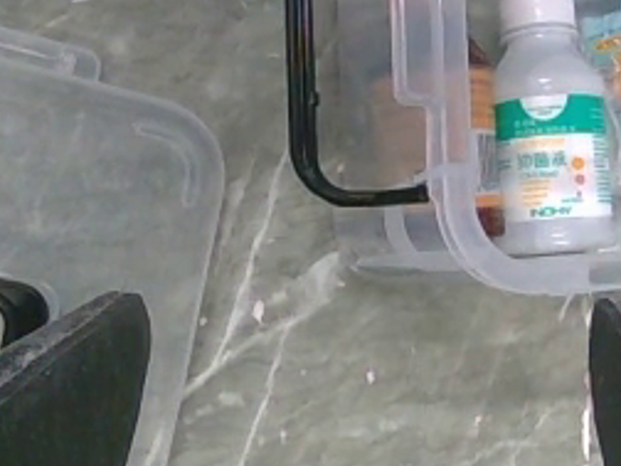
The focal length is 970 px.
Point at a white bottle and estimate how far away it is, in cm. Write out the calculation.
Pixel: (550, 117)
Edges: (497, 121), (607, 115)
Size in the image = sqrt((607 - 497)^2 + (121 - 115)^2) = 110 px
Physical size: about 4.0 cm
Distance from the camera = focal length * physical size / size in the image = 970 * 4.0 / 110 = 35.3 cm
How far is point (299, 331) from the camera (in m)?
0.352
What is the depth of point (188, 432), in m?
0.335
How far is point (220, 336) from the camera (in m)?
0.342
